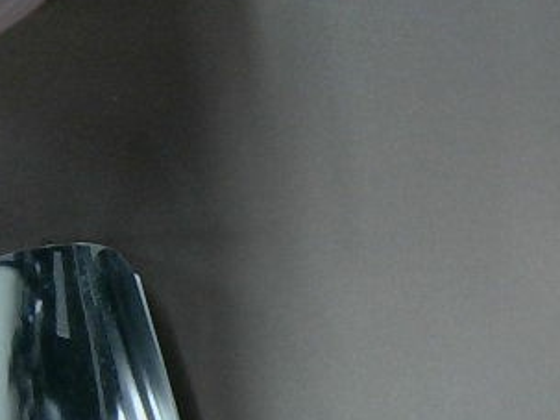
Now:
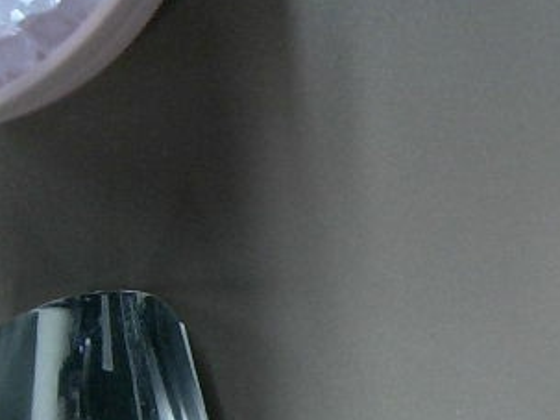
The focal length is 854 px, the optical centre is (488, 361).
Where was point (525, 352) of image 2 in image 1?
[499, 301]
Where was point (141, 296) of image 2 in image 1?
[96, 249]
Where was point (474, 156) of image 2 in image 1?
[440, 96]
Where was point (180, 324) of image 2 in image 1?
[135, 277]
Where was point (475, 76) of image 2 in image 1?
[440, 11]
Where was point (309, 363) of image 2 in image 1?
[274, 316]
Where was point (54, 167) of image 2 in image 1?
out of view
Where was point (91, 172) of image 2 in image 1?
[39, 119]
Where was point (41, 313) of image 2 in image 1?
out of view
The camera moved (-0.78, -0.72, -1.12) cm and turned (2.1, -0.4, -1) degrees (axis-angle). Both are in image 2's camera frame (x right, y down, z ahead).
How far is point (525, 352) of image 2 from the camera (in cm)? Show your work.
In image 1: (499, 301)
Lens distortion: small
Corrected for the turn = (499, 301) rotated by (-2.1, 0.4, 1) degrees = (506, 333)
Parallax in x = 506 - 525 = -19 px
Pixels from centre = 506 - 488 = 18 px
Depth = (focal length * move right - pixels from centre * move ahead) / parallax = (854 * (-0.78) - 18 * (-1.12)) / (-19) = (-666.12 - (-20.16)) / (-19) = -645.96 / (-19) = 34.0 cm
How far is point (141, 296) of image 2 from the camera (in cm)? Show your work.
In image 1: (96, 249)
Lens distortion: small
Corrected for the turn = (96, 249) rotated by (-2.1, 0.4, 1) degrees = (107, 274)
Parallax in x = 107 - 141 = -34 px
Pixels from centre = 107 - 488 = -381 px
Depth = (focal length * move right - pixels from centre * move ahead) / parallax = (854 * (-0.78) - (-381) * (-1.12)) / (-34) = (-666.12 - 426.72) / (-34) = -1092.84 / (-34) = 32.1 cm
